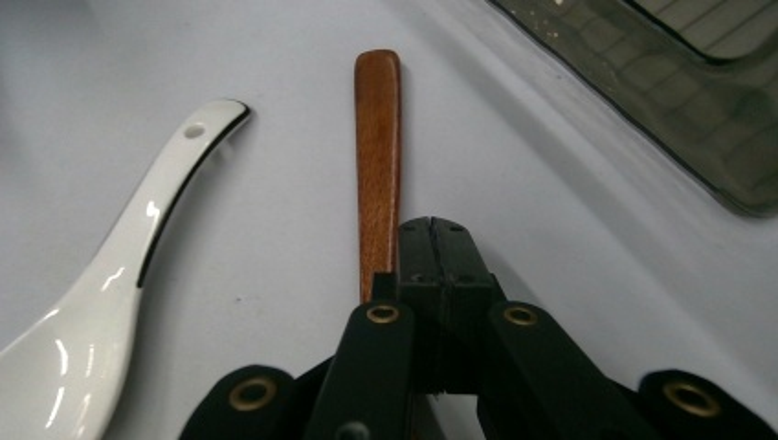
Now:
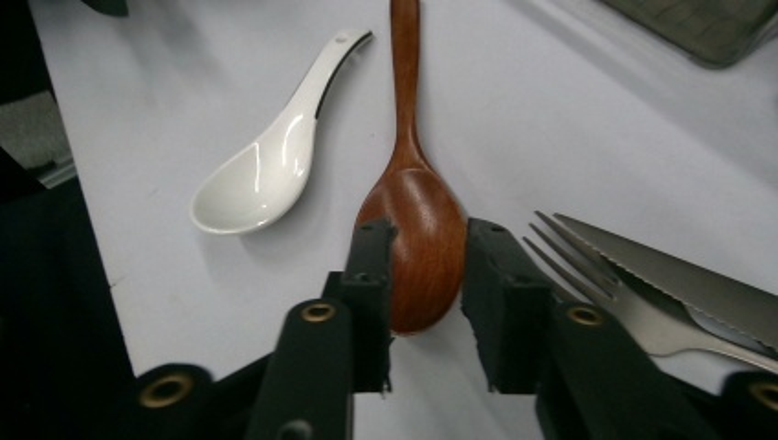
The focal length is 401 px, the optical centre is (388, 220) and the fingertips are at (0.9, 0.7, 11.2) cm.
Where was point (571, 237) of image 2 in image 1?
out of view
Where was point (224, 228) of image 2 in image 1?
out of view
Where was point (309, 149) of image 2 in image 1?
[123, 339]
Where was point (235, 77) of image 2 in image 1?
[43, 172]
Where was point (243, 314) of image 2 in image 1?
out of view
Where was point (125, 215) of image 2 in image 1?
out of view
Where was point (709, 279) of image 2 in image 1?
out of view
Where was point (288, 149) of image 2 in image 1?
[92, 335]
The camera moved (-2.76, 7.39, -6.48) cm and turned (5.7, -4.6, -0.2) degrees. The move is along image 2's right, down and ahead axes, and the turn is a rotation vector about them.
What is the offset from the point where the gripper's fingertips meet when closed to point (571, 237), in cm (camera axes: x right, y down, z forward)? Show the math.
Match in image 1: out of view, so can't triangulate
Depth by eye ≈ 14.0 cm
Right of the camera = (x − centre x) × depth / focal length = (571 − 388) × 14.0 / 401 = 6.4 cm
Down from the camera = (y − centre y) × depth / focal length = (237 − 220) × 14.0 / 401 = 0.6 cm
Offset = (right, down, depth) − fingertips = (6.4, 0.6, 14.0) − (0.9, 0.7, 11.2) = (5.5, -0.1, 2.8) cm
Would closing now pinch that exact spot? no
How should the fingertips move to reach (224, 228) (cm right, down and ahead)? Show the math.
Match in image 1: out of view, so can't triangulate
Depth by eye ≈ 14.8 cm
Right of the camera = (x − centre x) × depth / focal length = (224 − 388) × 14.8 / 401 = -6.1 cm
Down from the camera = (y − centre y) × depth / focal length = (228 − 220) × 14.8 / 401 = 0.3 cm
Offset = (right, down, depth) − fingertips = (-6.1, 0.3, 14.8) − (0.9, 0.7, 11.2) = (-7.0, -0.4, 3.6) cm
Would closing now pinch that exact spot? no
